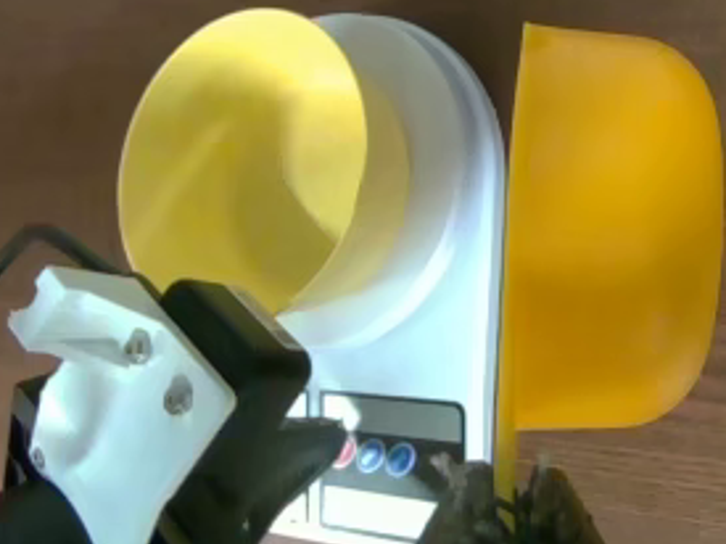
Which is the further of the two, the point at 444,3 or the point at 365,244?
the point at 444,3

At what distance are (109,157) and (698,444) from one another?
35.1 cm

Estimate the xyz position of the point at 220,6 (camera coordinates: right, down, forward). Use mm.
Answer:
(-74, -142, 467)

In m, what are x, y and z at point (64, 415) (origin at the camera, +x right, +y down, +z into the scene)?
(-0.080, 0.039, 0.259)

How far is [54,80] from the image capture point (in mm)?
539

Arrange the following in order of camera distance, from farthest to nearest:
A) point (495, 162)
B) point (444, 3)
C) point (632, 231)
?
point (444, 3)
point (495, 162)
point (632, 231)

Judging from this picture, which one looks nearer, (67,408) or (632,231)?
(632,231)

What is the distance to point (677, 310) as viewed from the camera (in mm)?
100

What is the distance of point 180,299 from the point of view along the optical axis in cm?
24.7

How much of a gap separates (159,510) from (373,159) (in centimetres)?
12.5

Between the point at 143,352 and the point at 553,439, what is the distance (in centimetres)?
16.3

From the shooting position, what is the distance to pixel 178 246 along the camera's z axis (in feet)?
1.189

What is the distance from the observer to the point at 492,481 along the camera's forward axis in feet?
0.287

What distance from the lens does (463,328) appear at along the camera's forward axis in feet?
1.090

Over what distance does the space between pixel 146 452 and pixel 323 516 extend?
146mm

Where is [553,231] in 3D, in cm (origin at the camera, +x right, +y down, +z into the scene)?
(2.2, -0.5, 9.8)

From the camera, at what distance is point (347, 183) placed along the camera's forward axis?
0.350m

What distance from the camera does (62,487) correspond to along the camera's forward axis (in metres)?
0.266

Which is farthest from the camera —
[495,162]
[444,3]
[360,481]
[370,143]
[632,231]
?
[444,3]

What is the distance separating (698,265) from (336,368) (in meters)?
0.273

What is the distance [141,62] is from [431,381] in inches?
10.63

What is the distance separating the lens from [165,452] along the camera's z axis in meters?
0.240

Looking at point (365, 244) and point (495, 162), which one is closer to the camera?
point (365, 244)
